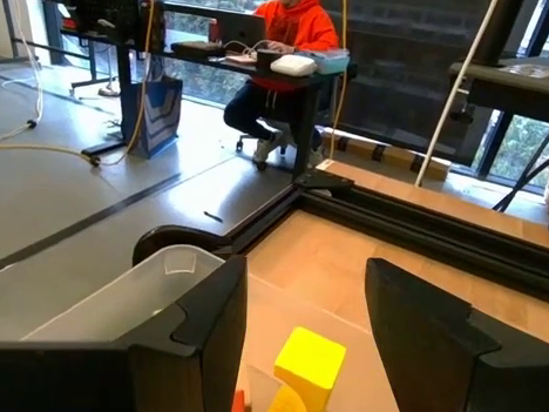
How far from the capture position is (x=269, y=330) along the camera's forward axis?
0.243 meters

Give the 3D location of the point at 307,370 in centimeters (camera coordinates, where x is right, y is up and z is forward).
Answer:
(1.6, -8.0, 18.5)

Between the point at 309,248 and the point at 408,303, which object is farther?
the point at 309,248

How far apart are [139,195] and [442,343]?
227.1 cm

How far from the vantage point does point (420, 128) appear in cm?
296.2

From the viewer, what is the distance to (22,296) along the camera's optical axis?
1408 mm

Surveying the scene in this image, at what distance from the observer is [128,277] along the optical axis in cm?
22.3

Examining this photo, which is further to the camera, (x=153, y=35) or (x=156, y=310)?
(x=153, y=35)

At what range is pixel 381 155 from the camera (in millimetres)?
3073

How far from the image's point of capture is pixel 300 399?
19.3 cm

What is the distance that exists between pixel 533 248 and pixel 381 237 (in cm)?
15.6

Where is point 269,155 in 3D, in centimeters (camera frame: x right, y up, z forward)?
(-4.2, 36.6, 276.8)

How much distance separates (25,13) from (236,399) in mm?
5232

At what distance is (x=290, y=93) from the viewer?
7.464 ft

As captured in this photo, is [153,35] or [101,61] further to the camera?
[101,61]

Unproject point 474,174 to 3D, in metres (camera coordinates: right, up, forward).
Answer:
(1.582, 0.251, 3.049)

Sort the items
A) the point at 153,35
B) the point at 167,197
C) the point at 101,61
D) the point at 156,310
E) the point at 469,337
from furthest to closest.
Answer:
the point at 101,61
the point at 167,197
the point at 153,35
the point at 156,310
the point at 469,337

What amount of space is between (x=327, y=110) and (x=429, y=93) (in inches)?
41.68

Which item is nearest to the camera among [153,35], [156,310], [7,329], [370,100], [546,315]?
[156,310]

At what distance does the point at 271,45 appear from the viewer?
6.203ft

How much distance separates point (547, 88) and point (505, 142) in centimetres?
270.2

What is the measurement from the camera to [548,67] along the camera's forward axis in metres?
0.746

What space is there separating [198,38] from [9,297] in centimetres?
169.7
